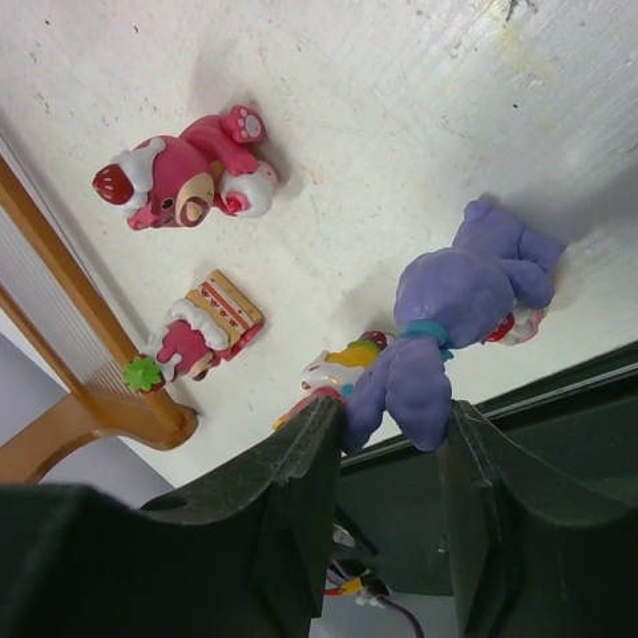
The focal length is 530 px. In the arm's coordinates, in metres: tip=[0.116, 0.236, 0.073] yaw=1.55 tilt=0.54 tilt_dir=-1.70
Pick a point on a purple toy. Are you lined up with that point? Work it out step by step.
Purple toy: pixel (456, 301)
Where the gripper would land: (482, 251)
Gap right in the picture ≈ 0.012 m, ignoring height (the point only appears left of the landing spot because of the viewpoint)
Gap up in the picture ≈ 0.026 m, ignoring height (the point only appears below the landing spot because of the viewpoint)
Picture right, in the arm's axes = (cos(yaw), sin(yaw)) = (cos(1.55), sin(1.55)) = (0.021, 1.000)
Picture up, in the arm's axes = (-sin(yaw), cos(yaw)) = (-1.000, 0.021)
Move = gap right × picture right + gap up × picture up = 0.012 × (0.021, 1.000) + 0.026 × (-1.000, 0.021) = (-0.026, 0.013) m
New position = tip + move = (0.116, 0.236) + (-0.026, 0.013) = (0.090, 0.249) m
Distance to move = √((-0.026)² + 0.013²) = 0.029 m
Lined up (within 0.02 m)? 0.029 ≥ 0.02, so no
